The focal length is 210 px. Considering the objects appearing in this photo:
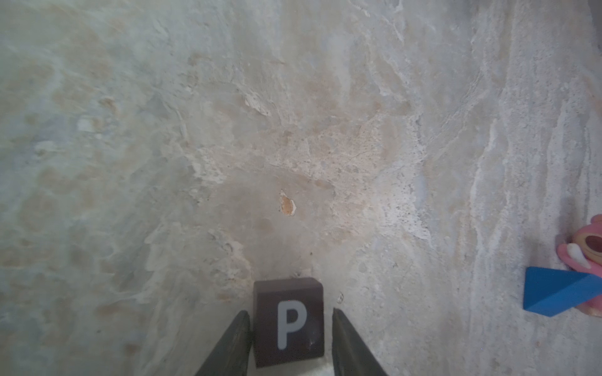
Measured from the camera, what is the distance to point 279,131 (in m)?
0.103

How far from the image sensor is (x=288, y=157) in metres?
0.103

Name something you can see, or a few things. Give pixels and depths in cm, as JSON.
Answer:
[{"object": "marble floor", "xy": [293, 130], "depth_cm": 10.5}]

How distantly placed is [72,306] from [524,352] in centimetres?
24.3

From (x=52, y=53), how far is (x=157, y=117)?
0.041 meters

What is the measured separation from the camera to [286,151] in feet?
0.337

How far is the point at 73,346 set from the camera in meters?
0.075

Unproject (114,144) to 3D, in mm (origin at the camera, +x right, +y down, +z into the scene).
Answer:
(-71, -20, 84)

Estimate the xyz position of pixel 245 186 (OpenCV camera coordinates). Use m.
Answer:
(-0.022, -0.005, 0.096)

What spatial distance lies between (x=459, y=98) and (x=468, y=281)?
0.357 ft

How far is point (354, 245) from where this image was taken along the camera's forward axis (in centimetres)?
10.8

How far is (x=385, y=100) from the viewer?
0.121 m

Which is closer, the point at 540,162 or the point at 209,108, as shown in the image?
the point at 209,108

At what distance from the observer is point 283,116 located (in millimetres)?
104

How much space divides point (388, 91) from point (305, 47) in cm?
5.4

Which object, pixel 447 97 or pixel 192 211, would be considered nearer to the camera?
pixel 192 211

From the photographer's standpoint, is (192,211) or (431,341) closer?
(192,211)

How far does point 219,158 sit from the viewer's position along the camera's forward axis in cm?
9.4
